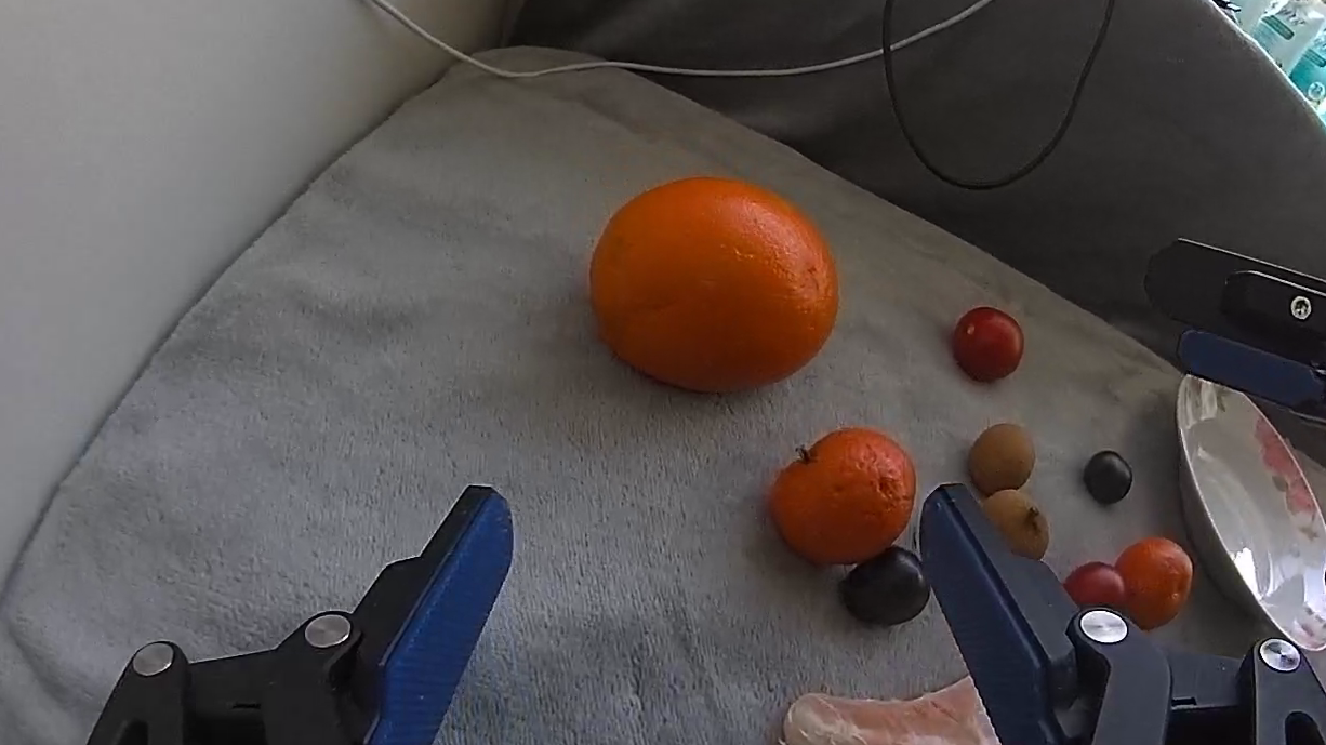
The estimated depth of the small brown fruit at (999, 460) from the camera is 22.3 cm.
The width of the large orange at (711, 279) is 7.2 cm.
